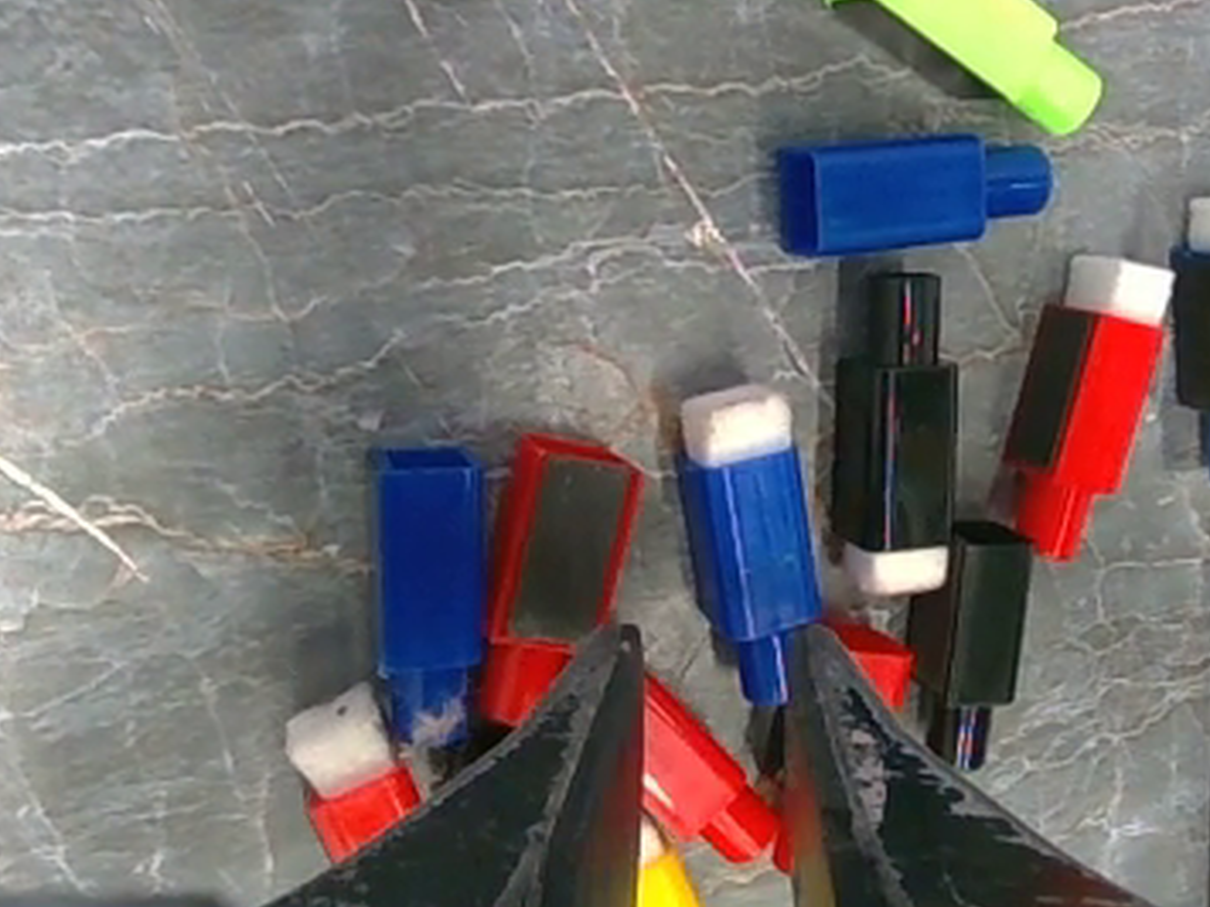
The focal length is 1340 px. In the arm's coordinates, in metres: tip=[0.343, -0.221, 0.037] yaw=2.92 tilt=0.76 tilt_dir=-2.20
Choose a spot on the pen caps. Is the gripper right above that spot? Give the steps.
Pen caps: at (751, 523)
Spot straight below the gripper: (648, 602)
Offset right in the picture: about 0.010 m
Offset up in the picture: about 0.012 m
Picture right, in the arm's axes = (cos(yaw), sin(yaw)) = (cos(2.92), sin(2.92)) = (-0.976, 0.220)
Picture up, in the arm's axes = (-sin(yaw), cos(yaw)) = (-0.220, -0.976)
Move = offset right * picture right + offset up * picture up = 0.010 * (-0.976, 0.220) + 0.012 * (-0.220, -0.976) = (-0.012, -0.010) m
New position = tip + move = (0.343, -0.221) + (-0.012, -0.010) = (0.331, -0.231) m
Length of the move = sqrt((-0.012)^2 + (-0.010)^2) = 0.016 m
Lined up (within 0.02 m)? 0.016 < 0.02, so yes
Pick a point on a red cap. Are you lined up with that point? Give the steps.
Red cap: at (700, 779)
Spot straight below the gripper: (648, 602)
Offset right in the picture: about 0.002 m
Offset up in the picture: about -0.020 m
Picture right, in the arm's axes = (cos(yaw), sin(yaw)) = (cos(2.92), sin(2.92)) = (-0.976, 0.220)
Picture up, in the arm's axes = (-sin(yaw), cos(yaw)) = (-0.220, -0.976)
Move = offset right * picture right + offset up * picture up = 0.002 * (-0.976, 0.220) + (-0.020) * (-0.220, -0.976) = (0.002, 0.020) m
New position = tip + move = (0.343, -0.221) + (0.002, 0.020) = (0.345, -0.201) m
Length of the move = sqrt(0.002^2 + 0.020^2) = 0.02010 m
Lined up (within 0.02 m)? 0.02010 >= 0.02, so no
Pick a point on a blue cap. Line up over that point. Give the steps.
Blue cap: at (911, 192)
Spot straight below the gripper: (648, 602)
Offset right in the picture: about 0.030 m
Offset up in the picture: about 0.051 m
Picture right, in the arm's axes = (cos(yaw), sin(yaw)) = (cos(2.92), sin(2.92)) = (-0.976, 0.220)
Picture up, in the arm's axes = (-sin(yaw), cos(yaw)) = (-0.220, -0.976)
Move = offset right * picture right + offset up * picture up = 0.030 * (-0.976, 0.220) + 0.051 * (-0.220, -0.976) = (-0.040, -0.043) m
New position = tip + move = (0.343, -0.221) + (-0.040, -0.043) = (0.303, -0.264) m
Length of the move = sqrt((-0.040)^2 + (-0.043)^2) = 0.059 m
Lined up to begin with (within 0.02 m)? 0.059 >= 0.02, so no
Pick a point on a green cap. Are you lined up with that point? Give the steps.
Green cap: at (969, 15)
Spot straight below the gripper: (648, 602)
Offset right in the picture: about 0.036 m
Offset up in the picture: about 0.072 m
Picture right, in the arm's axes = (cos(yaw), sin(yaw)) = (cos(2.92), sin(2.92)) = (-0.976, 0.220)
Picture up, in the arm's axes = (-sin(yaw), cos(yaw)) = (-0.220, -0.976)
Move = offset right * picture right + offset up * picture up = 0.036 * (-0.976, 0.220) + 0.072 * (-0.220, -0.976) = (-0.051, -0.062) m
New position = tip + move = (0.343, -0.221) + (-0.051, -0.062) = (0.292, -0.283) m
Length of the move = sqrt((-0.051)^2 + (-0.062)^2) = 0.080 m
Lined up (within 0.02 m)? 0.080 >= 0.02, so no
